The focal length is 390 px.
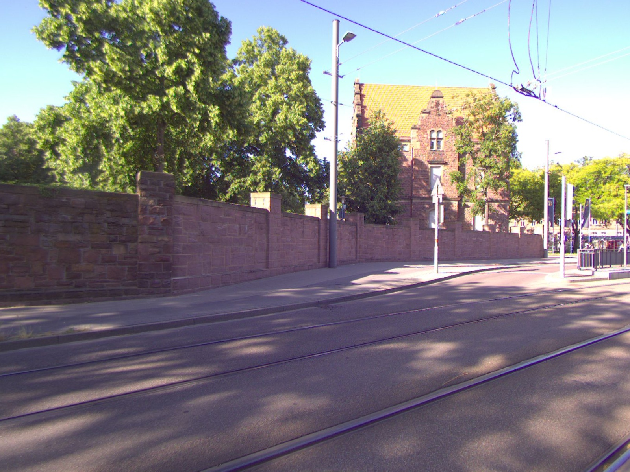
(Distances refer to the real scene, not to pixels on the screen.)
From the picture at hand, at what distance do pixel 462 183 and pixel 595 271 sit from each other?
23.2 meters

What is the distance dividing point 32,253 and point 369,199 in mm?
19444

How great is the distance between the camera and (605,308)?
845 cm

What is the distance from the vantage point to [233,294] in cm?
926

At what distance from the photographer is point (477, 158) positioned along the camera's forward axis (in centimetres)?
3874

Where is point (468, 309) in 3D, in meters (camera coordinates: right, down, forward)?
(3.36, 1.55, 8.29)

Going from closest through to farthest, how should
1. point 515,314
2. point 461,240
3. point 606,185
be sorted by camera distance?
point 515,314, point 461,240, point 606,185

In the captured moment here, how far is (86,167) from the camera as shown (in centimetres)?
1536

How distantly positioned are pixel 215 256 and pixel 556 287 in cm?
1073

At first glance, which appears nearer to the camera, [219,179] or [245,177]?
[245,177]

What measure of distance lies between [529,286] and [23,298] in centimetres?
1348

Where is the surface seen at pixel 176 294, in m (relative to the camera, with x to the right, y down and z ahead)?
(-3.17, 1.30, 9.11)

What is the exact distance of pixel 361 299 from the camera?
31.6 feet

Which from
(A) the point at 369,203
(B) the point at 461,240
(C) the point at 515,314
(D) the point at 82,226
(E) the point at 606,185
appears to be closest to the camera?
(C) the point at 515,314

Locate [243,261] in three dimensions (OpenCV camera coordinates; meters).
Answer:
(-2.15, 0.75, 11.92)

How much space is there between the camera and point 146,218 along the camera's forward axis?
9.03 meters

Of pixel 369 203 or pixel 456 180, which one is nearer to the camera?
pixel 369 203

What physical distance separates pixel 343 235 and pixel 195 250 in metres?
10.6

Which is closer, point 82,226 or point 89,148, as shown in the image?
point 82,226

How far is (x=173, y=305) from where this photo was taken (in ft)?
26.2

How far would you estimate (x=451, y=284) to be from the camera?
41.1 feet

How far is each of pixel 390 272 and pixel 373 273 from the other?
104 cm

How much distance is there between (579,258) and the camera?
17.9m
